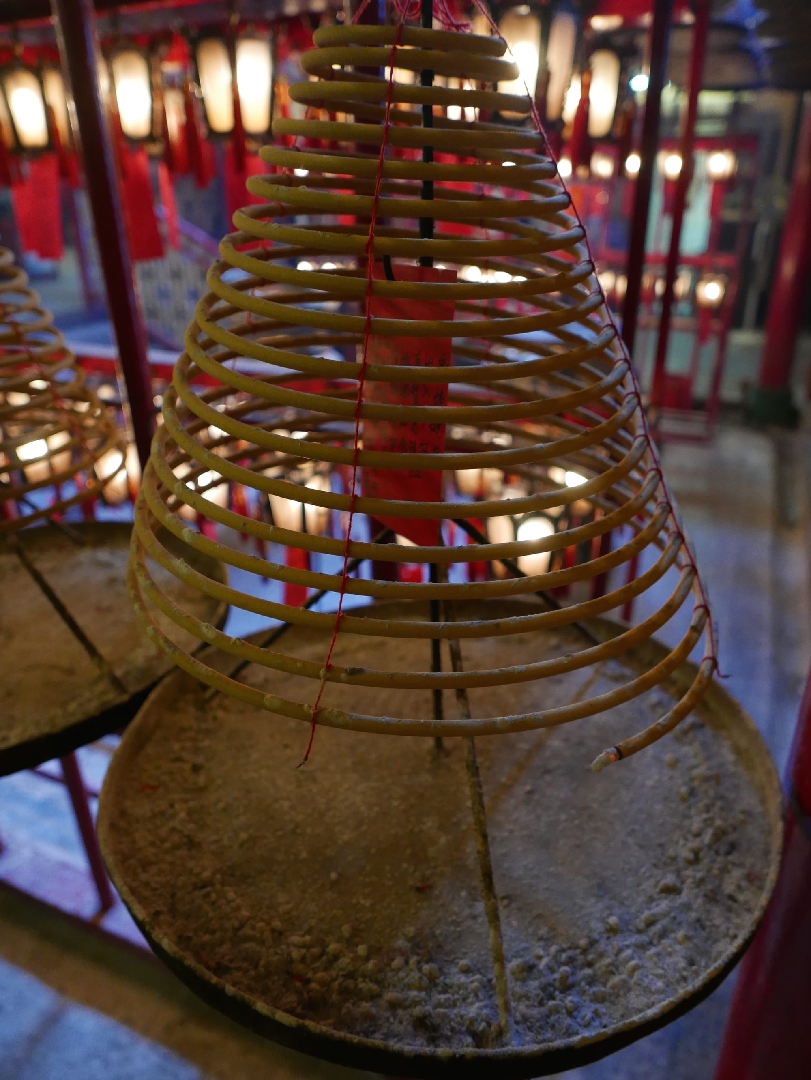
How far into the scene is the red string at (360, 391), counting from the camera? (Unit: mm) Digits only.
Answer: 708
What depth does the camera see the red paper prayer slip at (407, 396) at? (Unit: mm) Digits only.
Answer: 800
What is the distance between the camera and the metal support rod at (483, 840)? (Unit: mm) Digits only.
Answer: 844
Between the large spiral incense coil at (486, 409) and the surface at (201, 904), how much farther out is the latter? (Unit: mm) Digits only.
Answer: 151
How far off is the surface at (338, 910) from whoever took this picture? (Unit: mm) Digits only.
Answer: 878
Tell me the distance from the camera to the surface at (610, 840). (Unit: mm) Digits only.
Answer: 952
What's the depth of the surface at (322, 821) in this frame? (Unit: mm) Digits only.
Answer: 968
